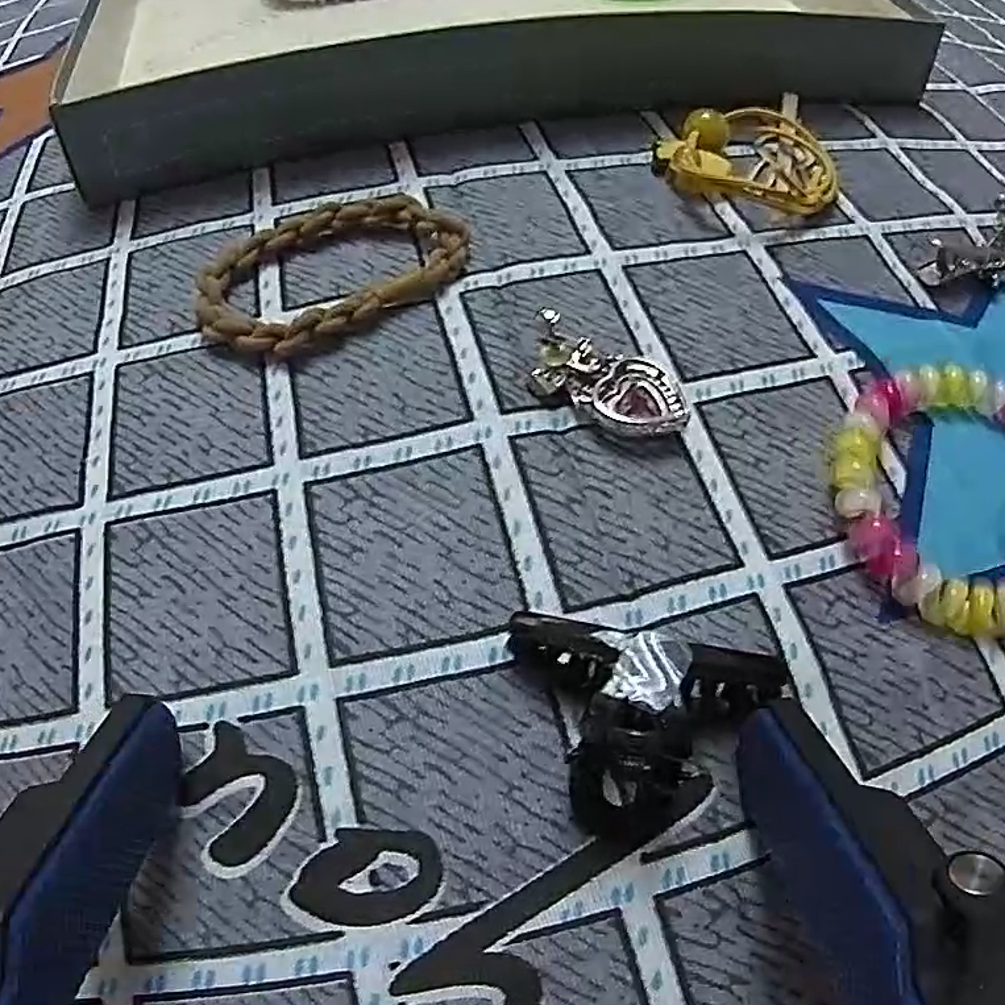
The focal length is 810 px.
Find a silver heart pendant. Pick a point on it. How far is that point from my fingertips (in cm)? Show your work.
Where the fingertips would meet: at (457, 697), depth ≈ 13.1 cm
Silver heart pendant: at (615, 382), depth ≈ 15.5 cm
Ahead = object depth - fingertip depth = 15.5 - 13.1 = 2.4 cm
Right of the fingertips ≈ 3.1 cm
Down from the fingertips ≈ -5.5 cm
Distance = sqrt(ahead^2 + right^2 + down^2) = sqrt(2.4^2 + 3.1^2 + (-5.5)^2) = 6.8 cm
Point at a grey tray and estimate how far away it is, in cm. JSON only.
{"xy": [490, 92], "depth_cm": 20.9}
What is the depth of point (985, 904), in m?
0.061
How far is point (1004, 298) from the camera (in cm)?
17.8
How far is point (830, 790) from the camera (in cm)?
8.6
